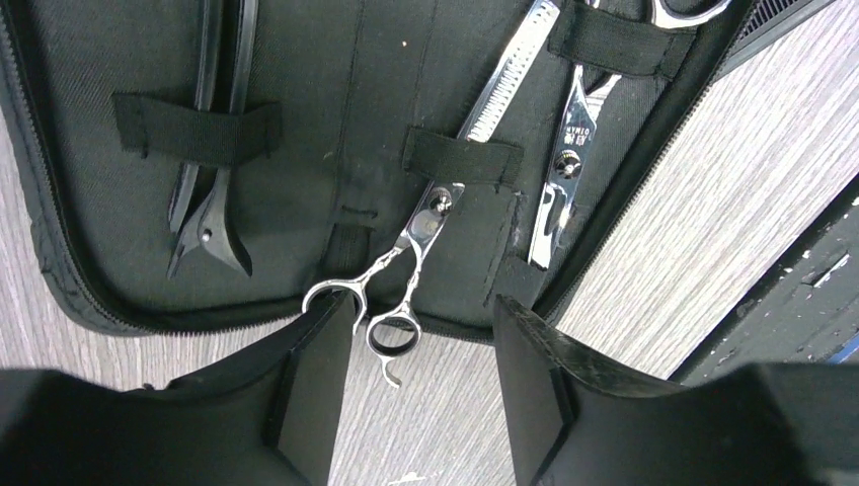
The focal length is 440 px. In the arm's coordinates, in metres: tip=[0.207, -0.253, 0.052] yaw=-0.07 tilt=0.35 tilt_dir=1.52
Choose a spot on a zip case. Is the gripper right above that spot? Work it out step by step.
Zip case: at (368, 71)
Going straight down, the gripper lands at: (421, 257)
Offset right in the picture ≈ -0.017 m
Offset up in the picture ≈ 0.068 m
Picture right, in the arm's axes = (cos(yaw), sin(yaw)) = (cos(-0.07), sin(-0.07)) = (0.998, -0.070)
Picture up, in the arm's axes = (-sin(yaw), cos(yaw)) = (0.070, 0.998)
Move = offset right × picture right + offset up × picture up = -0.017 × (0.998, -0.070) + 0.068 × (0.070, 0.998) = (-0.012, 0.069) m
Goal = tip + move = (0.207, -0.253) + (-0.012, 0.069) = (0.195, -0.184) m
Length of the move = √((-0.012)² + 0.069²) = 0.070 m
Lined up (within 0.02 m)? 0.070 ≥ 0.02, so no
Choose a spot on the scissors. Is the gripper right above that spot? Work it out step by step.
Scissors: at (573, 139)
Going straight down, the gripper lands at: (421, 257)
Offset right in the picture ≈ 0.053 m
Offset up in the picture ≈ 0.047 m
Picture right, in the arm's axes = (cos(yaw), sin(yaw)) = (cos(-0.07), sin(-0.07)) = (0.998, -0.070)
Picture up, in the arm's axes = (-sin(yaw), cos(yaw)) = (0.070, 0.998)
Move = offset right × picture right + offset up × picture up = 0.053 × (0.998, -0.070) + 0.047 × (0.070, 0.998) = (0.056, 0.043) m
Goal = tip + move = (0.207, -0.253) + (0.056, 0.043) = (0.263, -0.210) m
Length of the move = √(0.056² + 0.043²) = 0.071 m
Lined up (within 0.02 m)? 0.071 ≥ 0.02, so no
